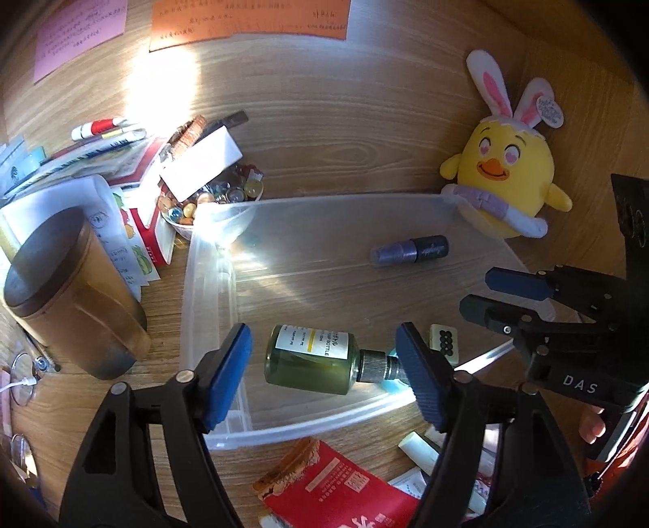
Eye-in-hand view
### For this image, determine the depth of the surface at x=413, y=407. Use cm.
Maybe 15.7 centimeters.

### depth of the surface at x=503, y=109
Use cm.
The surface at x=503, y=109 sits about 24.1 centimeters away.

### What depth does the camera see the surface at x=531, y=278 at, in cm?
I'd estimate 13.4 centimeters.

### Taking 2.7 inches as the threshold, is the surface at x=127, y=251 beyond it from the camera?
Yes.

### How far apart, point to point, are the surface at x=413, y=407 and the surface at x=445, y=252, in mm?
It comes to 165 millimeters.

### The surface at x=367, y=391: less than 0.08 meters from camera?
No.

